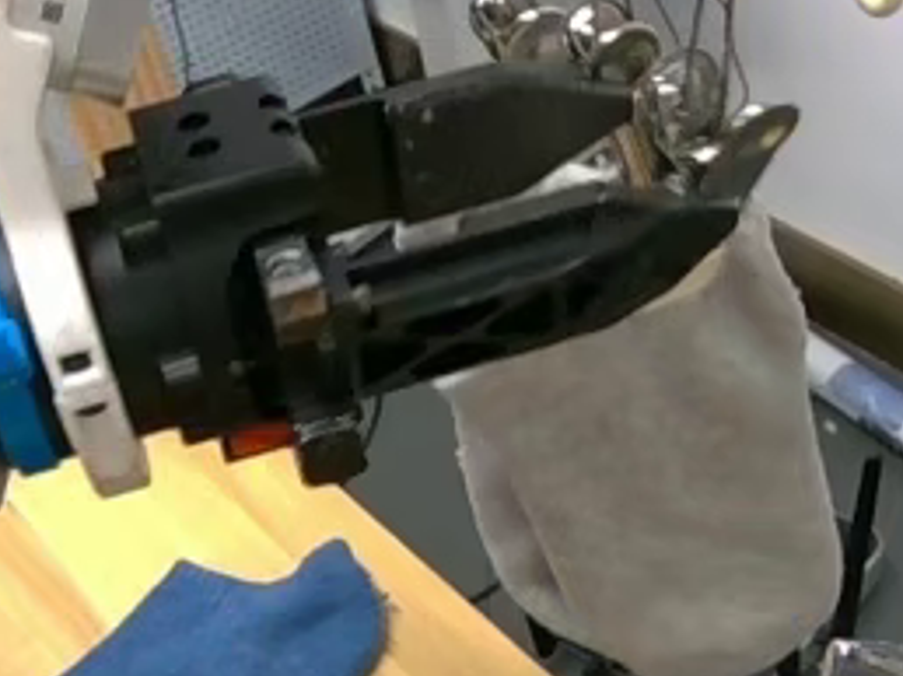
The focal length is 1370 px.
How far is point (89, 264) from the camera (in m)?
0.23
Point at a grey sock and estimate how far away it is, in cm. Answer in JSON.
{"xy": [656, 467], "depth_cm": 35.7}
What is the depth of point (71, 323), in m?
0.23
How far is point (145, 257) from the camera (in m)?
0.23
